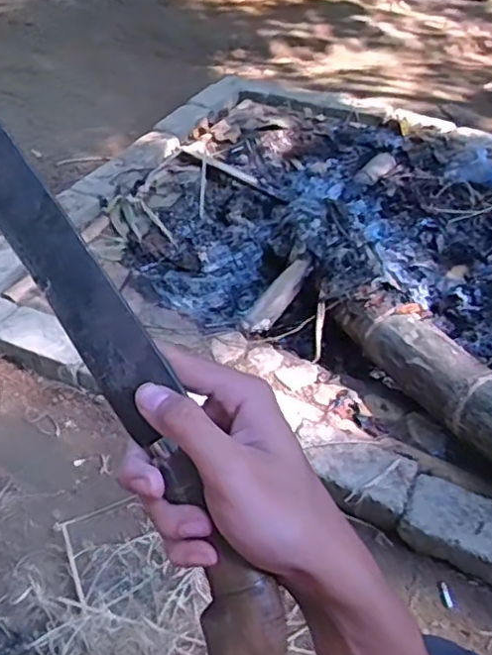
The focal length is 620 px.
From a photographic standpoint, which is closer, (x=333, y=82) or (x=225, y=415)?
(x=225, y=415)

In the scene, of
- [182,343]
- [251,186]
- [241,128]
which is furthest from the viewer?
[241,128]

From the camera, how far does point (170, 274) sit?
59.90 inches

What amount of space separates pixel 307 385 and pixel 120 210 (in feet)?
2.332

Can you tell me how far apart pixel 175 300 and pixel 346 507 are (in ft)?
2.085

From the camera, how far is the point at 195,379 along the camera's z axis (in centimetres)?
30.9

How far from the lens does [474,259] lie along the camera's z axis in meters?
1.563

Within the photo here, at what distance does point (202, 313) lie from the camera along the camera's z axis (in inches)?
56.76

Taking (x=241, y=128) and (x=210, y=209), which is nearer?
(x=210, y=209)

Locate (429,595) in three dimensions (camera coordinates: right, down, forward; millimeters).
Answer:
(277, 405, 960)

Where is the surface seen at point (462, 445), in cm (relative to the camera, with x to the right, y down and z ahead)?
(36.7, 20.0, 106.7)

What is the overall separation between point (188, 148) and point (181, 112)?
0.815ft

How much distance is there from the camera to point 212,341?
126.6cm

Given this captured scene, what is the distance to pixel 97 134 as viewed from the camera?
6.603 feet

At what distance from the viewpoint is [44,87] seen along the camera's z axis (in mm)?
2290

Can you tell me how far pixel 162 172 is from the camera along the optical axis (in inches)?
67.96

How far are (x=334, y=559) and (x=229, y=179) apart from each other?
1603 mm

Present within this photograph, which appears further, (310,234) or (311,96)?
(311,96)

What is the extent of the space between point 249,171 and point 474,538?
124.8 cm

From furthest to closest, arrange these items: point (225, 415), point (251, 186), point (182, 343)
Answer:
point (251, 186), point (182, 343), point (225, 415)

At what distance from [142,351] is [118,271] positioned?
3.789 ft

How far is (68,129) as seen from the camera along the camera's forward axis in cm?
204.4

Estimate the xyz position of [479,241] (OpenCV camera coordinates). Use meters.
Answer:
(0.597, -0.221, 1.592)
